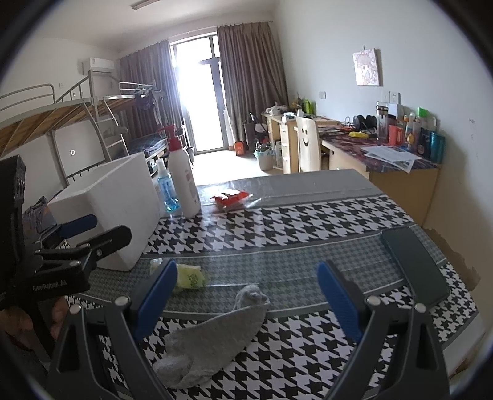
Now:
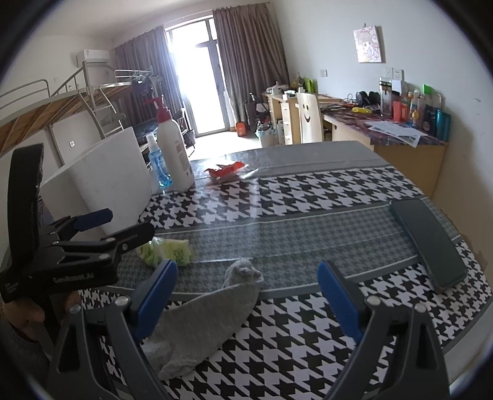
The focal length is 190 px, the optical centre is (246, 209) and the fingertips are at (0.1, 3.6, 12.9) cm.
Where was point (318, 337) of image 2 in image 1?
[316, 348]
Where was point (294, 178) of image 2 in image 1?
[295, 208]
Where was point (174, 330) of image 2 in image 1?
[192, 345]
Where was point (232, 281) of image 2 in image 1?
[243, 304]
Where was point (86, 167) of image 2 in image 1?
[102, 192]
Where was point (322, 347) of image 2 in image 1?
[320, 357]
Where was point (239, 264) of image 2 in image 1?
[249, 289]
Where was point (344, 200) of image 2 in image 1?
[339, 230]
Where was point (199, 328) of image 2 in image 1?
[214, 343]
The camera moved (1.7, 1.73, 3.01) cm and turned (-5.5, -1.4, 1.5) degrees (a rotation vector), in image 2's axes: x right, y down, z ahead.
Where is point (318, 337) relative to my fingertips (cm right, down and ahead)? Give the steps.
Same point in image 1: (316, 348)
Lens distortion: too large to triangulate
Estimated depth ≈ 12.3 cm
Right of the camera ≈ 6.0 cm
Down from the camera ≈ 10.6 cm
Offset = (right, down, depth) - fingertips = (6.0, 10.6, 12.3) - (0.1, 3.6, 12.9) = (5.9, 7.0, -0.6) cm
Between the fingers? no
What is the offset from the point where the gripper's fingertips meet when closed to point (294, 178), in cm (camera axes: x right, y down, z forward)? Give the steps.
Same point in image 1: (295, 208)
Lens distortion: too large to triangulate
Estimated depth ≈ 32.7 cm
Right of the camera ≈ 8.6 cm
Down from the camera ≈ -5.6 cm
Offset = (right, down, depth) - fingertips = (8.6, -5.6, 32.7) - (0.1, 3.6, 12.9) = (8.5, -9.2, 19.8) cm
Between the fingers? no
